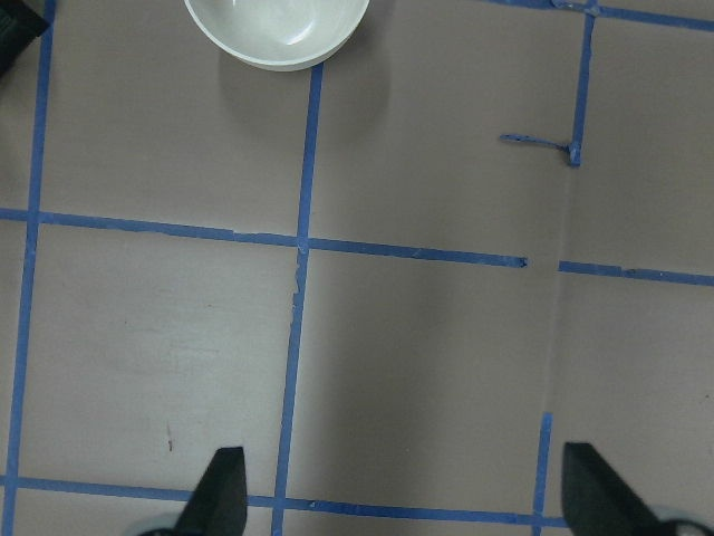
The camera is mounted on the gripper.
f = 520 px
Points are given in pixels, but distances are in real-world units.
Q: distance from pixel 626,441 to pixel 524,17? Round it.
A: 40 centimetres
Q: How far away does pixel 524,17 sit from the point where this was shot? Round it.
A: 47 centimetres
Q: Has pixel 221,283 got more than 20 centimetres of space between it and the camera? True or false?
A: True
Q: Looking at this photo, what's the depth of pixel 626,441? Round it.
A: 48 centimetres
